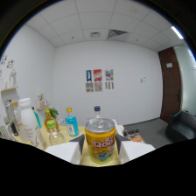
The image puts the yellow Qoo can at (100, 142) at a depth of 0.11 metres.
Pixel (54, 72) lies at roughly 1.80 metres from the camera.
Of pixel (63, 57) and pixel (141, 104), the one in front from the camera's view is pixel (63, 57).
Of pixel (41, 128) and pixel (64, 54), the one sitting further away is pixel (64, 54).
Relative to the camera, pixel (120, 71) sits at a depth of 1.85 metres.
The vector from the yellow Qoo can at (100, 142) to pixel (54, 72) has a length of 2.23 metres.
